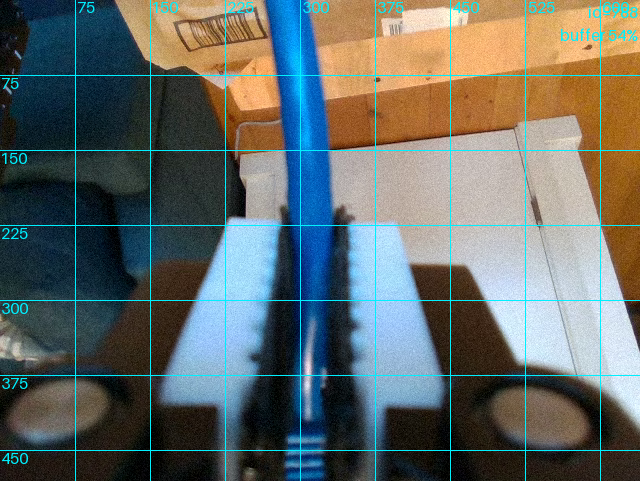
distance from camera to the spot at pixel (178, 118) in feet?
About 4.9 feet.

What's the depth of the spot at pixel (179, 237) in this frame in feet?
About 4.4 feet.

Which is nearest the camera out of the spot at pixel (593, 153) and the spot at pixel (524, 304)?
The spot at pixel (524, 304).

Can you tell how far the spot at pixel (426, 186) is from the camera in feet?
About 6.8 feet.

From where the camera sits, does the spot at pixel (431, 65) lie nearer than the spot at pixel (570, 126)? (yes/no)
Yes.

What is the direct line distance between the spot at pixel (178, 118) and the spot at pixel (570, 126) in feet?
About 4.5 feet.

